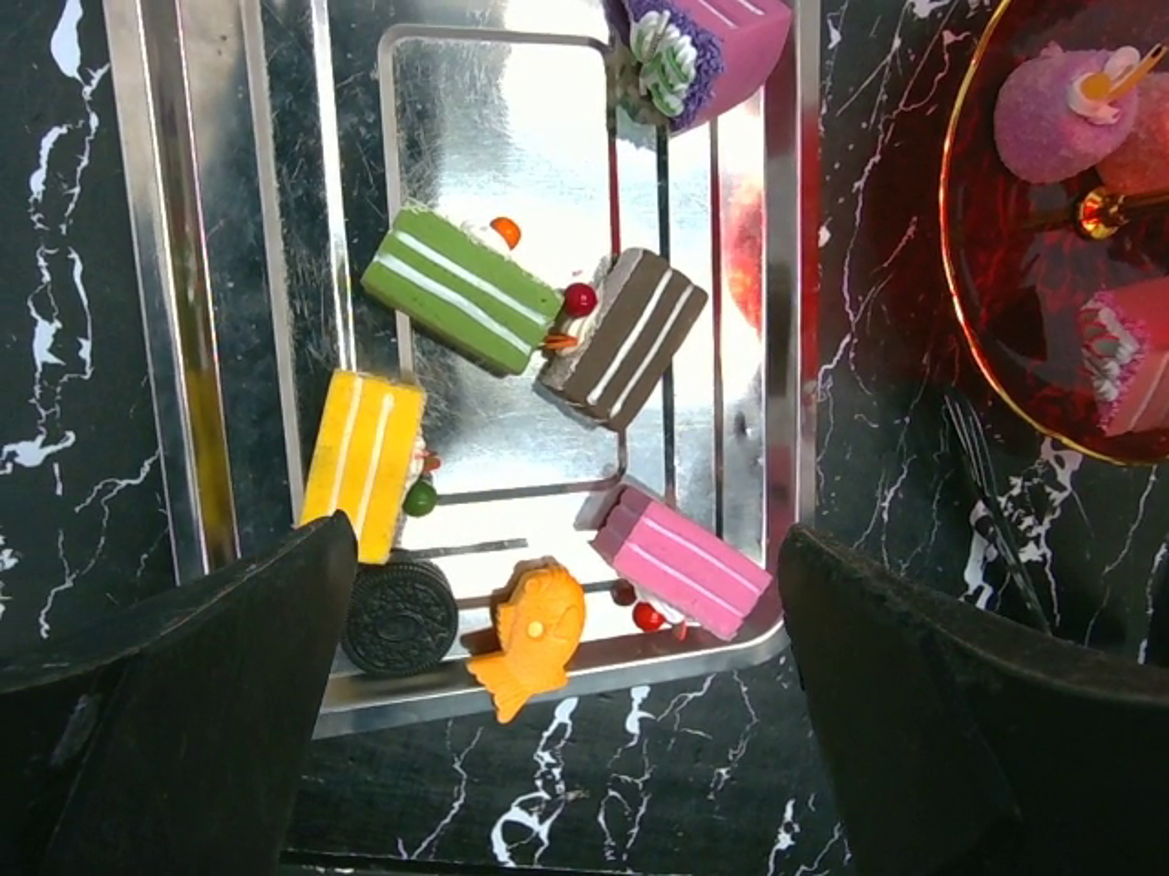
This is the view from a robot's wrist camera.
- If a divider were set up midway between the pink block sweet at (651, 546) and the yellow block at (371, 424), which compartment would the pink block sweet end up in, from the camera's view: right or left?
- Right
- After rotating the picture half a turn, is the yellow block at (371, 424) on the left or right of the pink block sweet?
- Right
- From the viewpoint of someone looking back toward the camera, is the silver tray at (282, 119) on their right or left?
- Right
